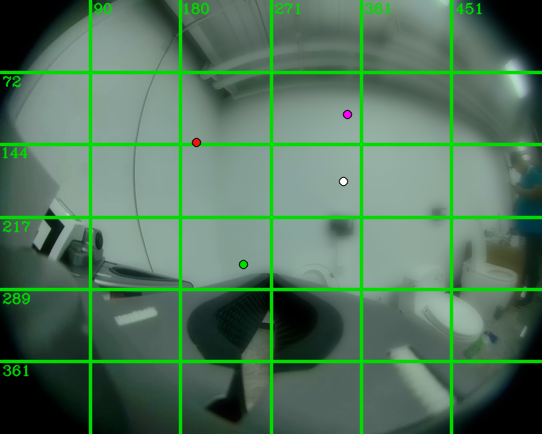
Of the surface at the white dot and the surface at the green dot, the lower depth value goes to the surface at the white dot.
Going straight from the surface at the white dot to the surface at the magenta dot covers 73.2 centimetres.
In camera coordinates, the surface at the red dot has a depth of 98.5 centimetres.
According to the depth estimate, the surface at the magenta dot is 95.7 centimetres from the camera.
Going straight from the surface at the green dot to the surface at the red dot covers 120.8 centimetres.
